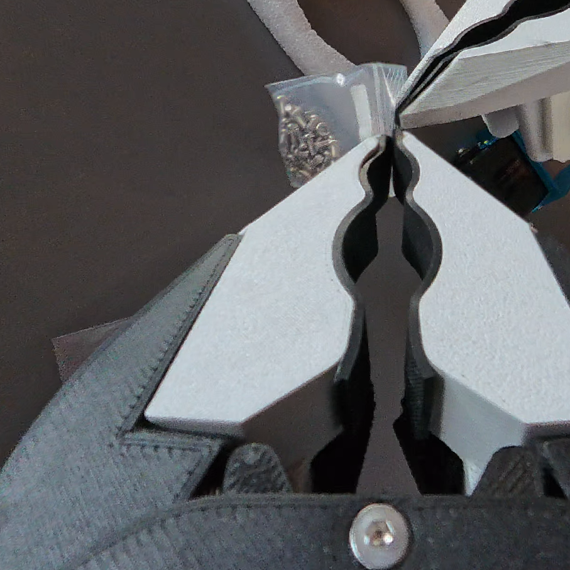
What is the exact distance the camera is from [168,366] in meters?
0.081

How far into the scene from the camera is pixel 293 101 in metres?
0.151

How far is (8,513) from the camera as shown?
70mm

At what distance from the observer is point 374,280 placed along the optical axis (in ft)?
0.674

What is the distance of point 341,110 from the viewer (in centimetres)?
14.5

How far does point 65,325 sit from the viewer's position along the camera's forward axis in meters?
0.154

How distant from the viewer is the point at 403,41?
25.9 cm

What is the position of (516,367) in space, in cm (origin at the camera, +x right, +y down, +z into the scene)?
(3.3, 1.1, 6.9)

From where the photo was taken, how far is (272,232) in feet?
0.325

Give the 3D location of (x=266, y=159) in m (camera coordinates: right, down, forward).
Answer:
(-0.006, -0.050, 0.196)

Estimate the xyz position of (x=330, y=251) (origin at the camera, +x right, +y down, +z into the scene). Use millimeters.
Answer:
(9, -7, 93)

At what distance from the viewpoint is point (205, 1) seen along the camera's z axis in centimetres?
20.2
